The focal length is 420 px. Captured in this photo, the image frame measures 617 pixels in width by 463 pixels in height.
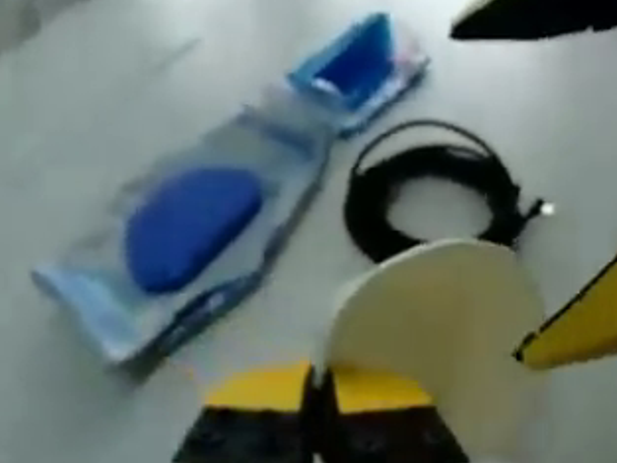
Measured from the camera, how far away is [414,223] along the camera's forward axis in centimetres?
25.1

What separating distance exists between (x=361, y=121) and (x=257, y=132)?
0.264 feet

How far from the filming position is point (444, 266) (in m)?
0.107

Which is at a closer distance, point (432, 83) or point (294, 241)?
point (294, 241)

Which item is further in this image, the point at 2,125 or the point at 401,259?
the point at 2,125

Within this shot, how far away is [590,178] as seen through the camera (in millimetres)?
246

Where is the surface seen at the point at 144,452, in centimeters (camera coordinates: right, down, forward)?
(-8.4, 11.7, 18.5)

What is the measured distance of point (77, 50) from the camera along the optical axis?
569 mm

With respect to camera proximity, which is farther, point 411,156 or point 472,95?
point 472,95

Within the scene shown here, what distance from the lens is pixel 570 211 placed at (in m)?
0.233

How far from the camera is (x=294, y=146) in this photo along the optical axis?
29.4 cm

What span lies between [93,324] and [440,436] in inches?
7.96

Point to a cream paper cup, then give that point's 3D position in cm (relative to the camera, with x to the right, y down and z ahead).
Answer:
(438, 333), at (3.4, 2.8, 10.6)

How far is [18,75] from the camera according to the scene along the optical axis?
56.7 centimetres

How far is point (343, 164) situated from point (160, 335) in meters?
0.169

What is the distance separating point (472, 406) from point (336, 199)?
0.188 m

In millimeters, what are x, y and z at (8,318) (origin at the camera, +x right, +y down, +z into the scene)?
(-221, 70, 249)

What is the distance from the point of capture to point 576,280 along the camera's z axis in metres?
0.205
